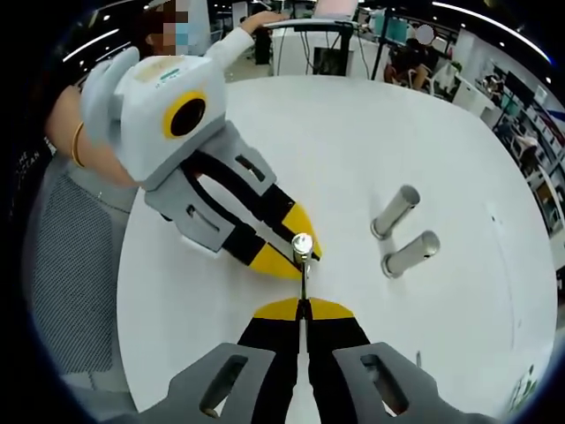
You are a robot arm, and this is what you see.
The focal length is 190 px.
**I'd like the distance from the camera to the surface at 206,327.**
About 132 mm.

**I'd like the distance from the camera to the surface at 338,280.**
About 156 mm.

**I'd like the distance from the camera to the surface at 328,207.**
About 193 mm.

